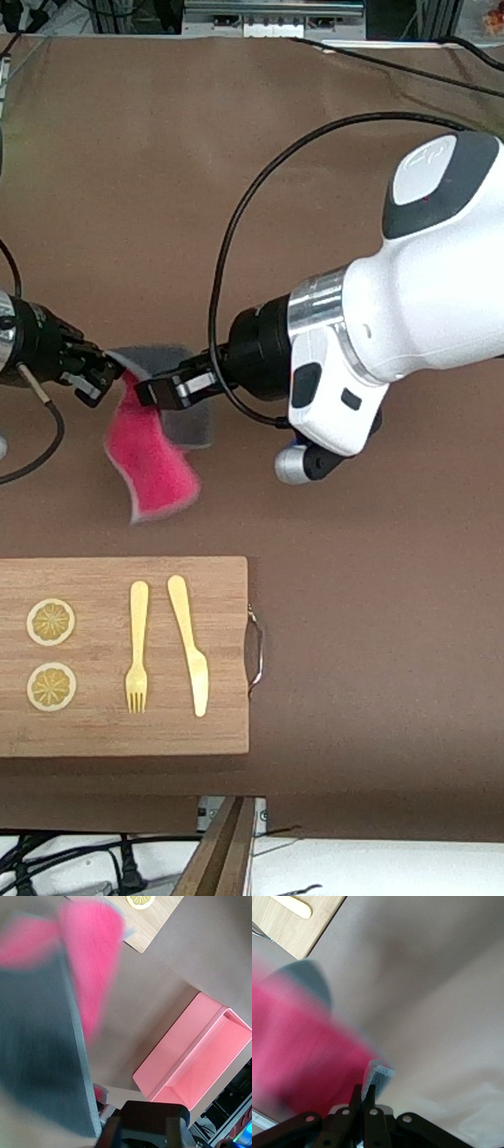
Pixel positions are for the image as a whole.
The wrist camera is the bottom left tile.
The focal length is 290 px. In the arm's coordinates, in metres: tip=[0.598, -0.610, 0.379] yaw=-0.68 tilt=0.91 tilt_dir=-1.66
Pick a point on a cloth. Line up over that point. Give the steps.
Cloth: pixel (23, 1036)
Where the gripper would land: (63, 1020)
Gap right in the picture ≈ -0.030 m
Gap up in the picture ≈ -0.019 m
Picture right, in the arm's axes = (cos(yaw), sin(yaw)) = (cos(-0.68), sin(-0.68)) = (0.778, -0.629)
Picture up, in the arm's axes = (-sin(yaw), cos(yaw)) = (0.629, 0.778)
Move = gap right × picture right + gap up × picture up = -0.030 × (0.778, -0.629) + (-0.019) × (0.629, 0.778) = (-0.035, 0.004) m
New position = tip + move = (0.598, -0.610) + (-0.035, 0.004) = (0.563, -0.606) m
Distance to move = √((-0.035)² + 0.004²) = 0.035 m
Lined up before moving (within 0.02 m)? 0.035 ≥ 0.02, so no
